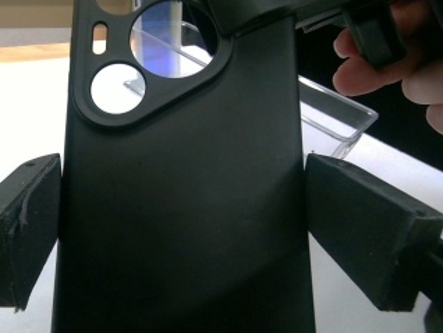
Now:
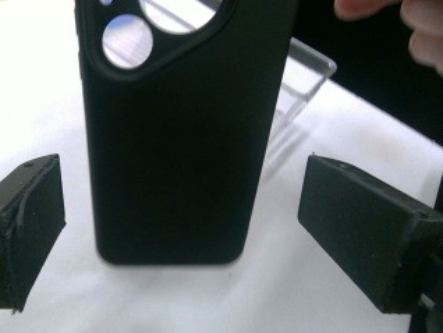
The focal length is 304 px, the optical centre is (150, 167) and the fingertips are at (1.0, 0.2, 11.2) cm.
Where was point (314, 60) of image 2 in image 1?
[353, 108]
